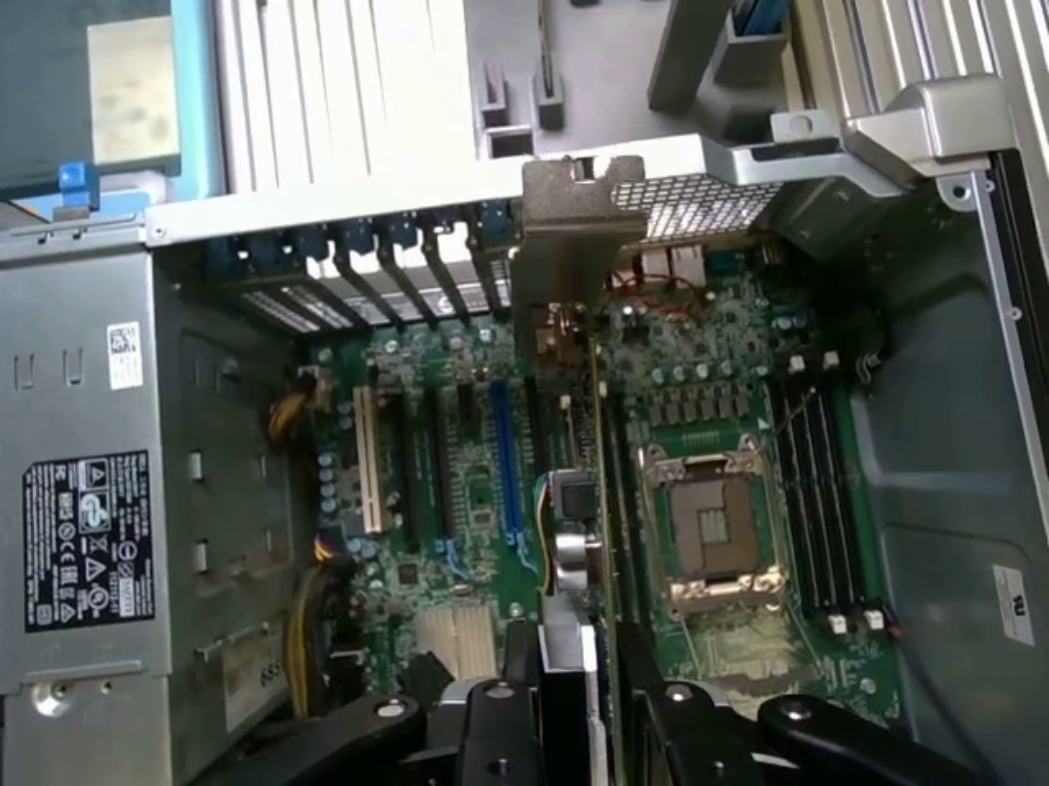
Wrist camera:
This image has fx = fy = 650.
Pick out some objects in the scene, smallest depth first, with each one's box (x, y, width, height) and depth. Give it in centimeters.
- metal computer case: [144, 0, 905, 783]; 24.5 cm
- green motherboard: [315, 252, 585, 472]; 38.6 cm
- blue plastic frame: [16, 0, 209, 218]; 39.7 cm
- gray plastic panel: [465, 0, 235, 154]; 43.1 cm

